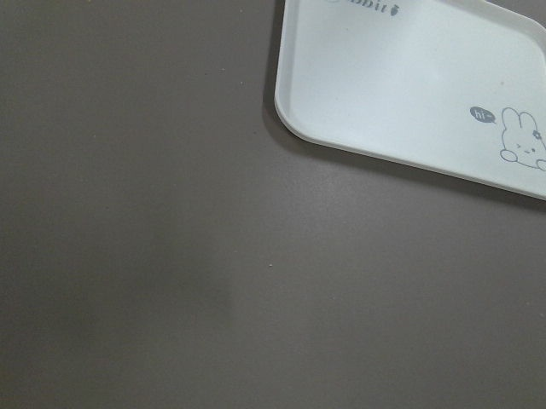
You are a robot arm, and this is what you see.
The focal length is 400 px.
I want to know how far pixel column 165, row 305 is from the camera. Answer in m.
~0.24m.
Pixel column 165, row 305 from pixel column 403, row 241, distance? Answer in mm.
~178mm.
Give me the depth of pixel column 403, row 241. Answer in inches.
~12in.
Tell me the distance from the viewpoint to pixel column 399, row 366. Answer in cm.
~27cm.
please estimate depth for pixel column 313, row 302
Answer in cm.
~27cm.
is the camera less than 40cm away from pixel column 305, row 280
Yes.
